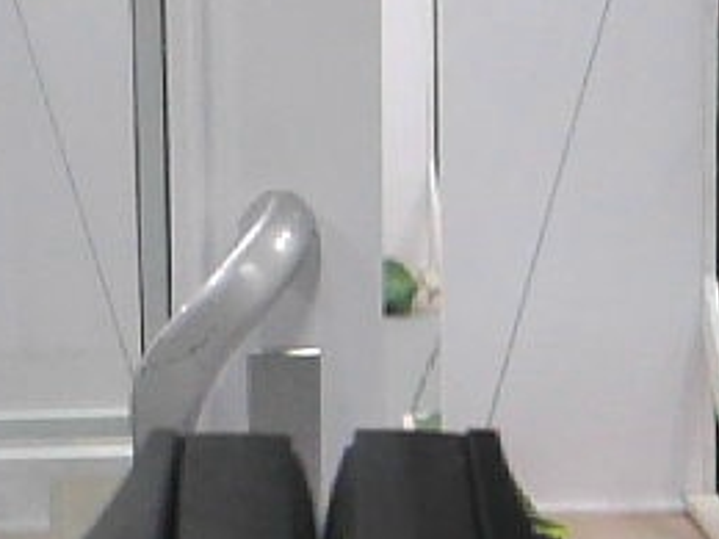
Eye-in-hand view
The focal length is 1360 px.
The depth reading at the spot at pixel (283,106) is 50 cm.
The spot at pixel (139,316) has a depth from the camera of 52 cm.
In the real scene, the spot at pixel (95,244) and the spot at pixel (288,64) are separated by 10 cm, point to point.
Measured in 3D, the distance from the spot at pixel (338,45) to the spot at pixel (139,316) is 13 cm.
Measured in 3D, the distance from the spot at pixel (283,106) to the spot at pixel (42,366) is 14 cm.
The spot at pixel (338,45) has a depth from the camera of 51 cm.
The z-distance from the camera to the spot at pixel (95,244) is 53 cm.
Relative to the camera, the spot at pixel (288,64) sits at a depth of 51 cm.
